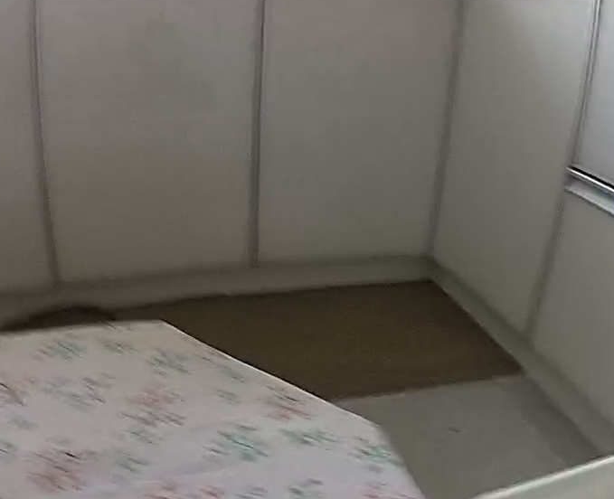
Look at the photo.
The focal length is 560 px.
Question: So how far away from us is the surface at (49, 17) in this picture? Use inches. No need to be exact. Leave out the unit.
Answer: 33

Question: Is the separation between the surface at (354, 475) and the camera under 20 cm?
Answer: No.

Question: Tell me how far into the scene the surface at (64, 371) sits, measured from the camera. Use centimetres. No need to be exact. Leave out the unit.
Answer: 46

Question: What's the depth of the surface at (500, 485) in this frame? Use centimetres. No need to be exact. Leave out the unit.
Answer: 71

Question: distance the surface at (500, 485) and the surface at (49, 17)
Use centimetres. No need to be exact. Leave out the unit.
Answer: 104

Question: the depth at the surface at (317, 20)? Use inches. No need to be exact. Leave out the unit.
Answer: 39

